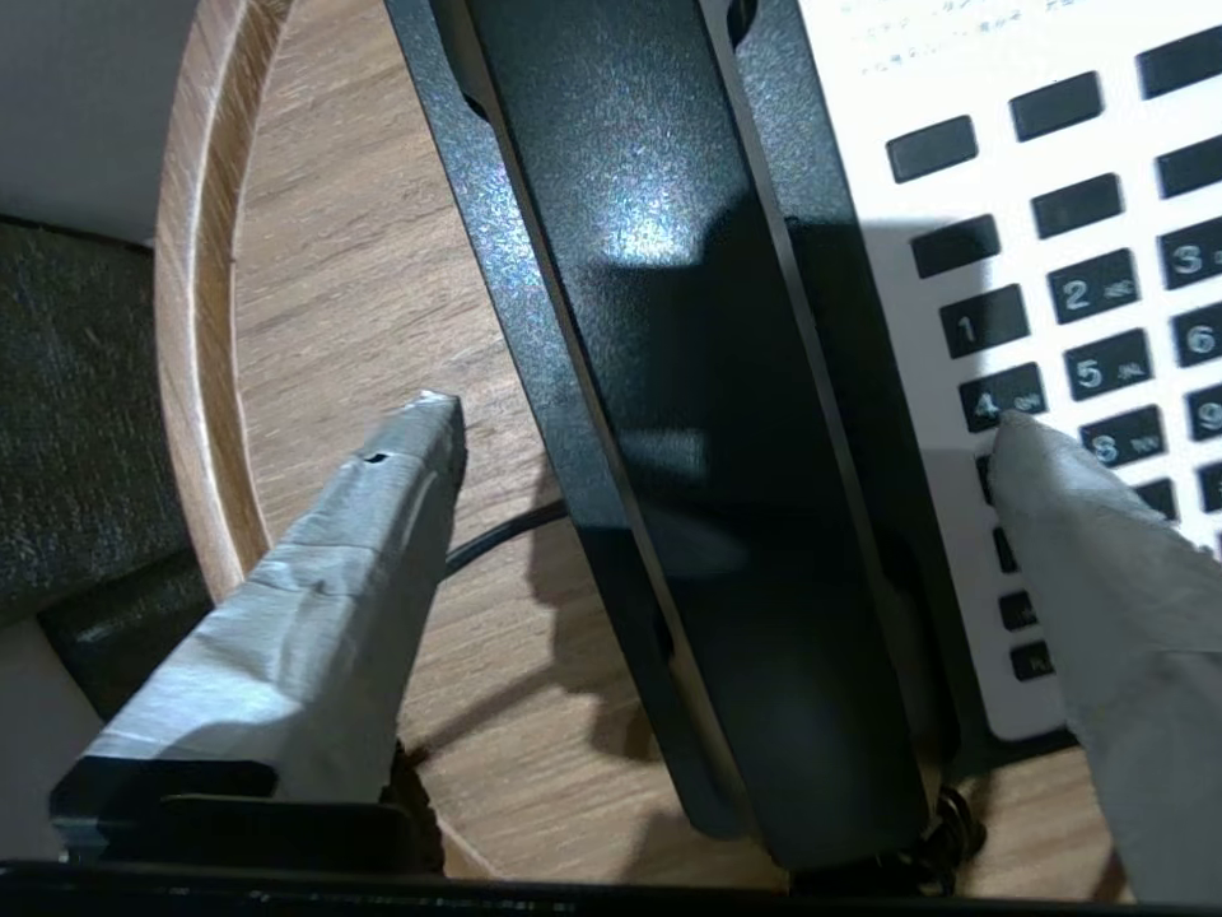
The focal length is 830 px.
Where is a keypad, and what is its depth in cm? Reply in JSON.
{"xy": [1110, 364], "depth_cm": 16.0}
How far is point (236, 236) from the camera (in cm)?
20.8
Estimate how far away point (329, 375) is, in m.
0.212
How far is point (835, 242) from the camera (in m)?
0.158
